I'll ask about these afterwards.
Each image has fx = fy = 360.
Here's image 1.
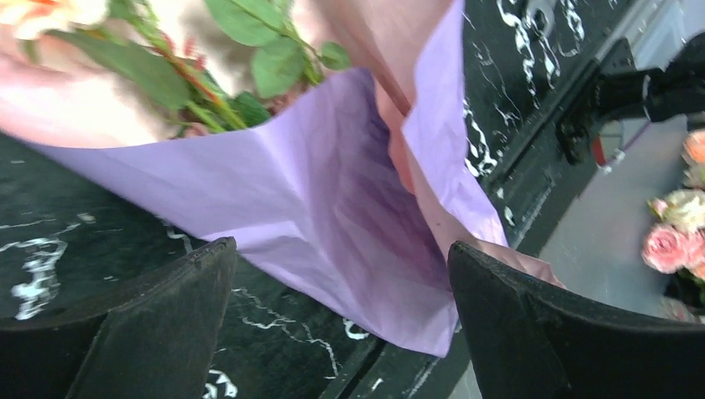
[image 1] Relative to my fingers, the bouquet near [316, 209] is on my left.
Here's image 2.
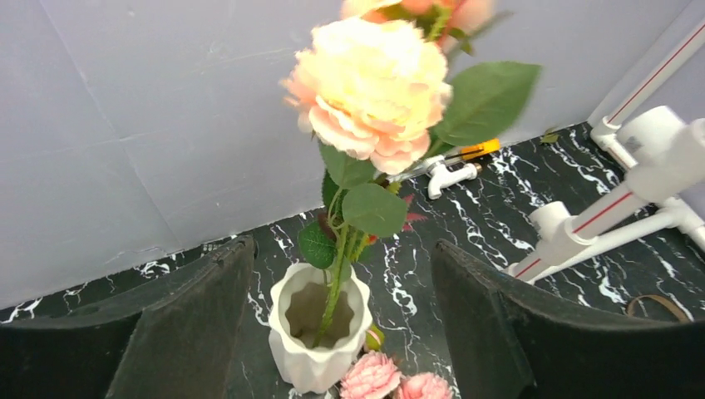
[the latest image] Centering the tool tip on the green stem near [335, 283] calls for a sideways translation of 5 mm to the left.
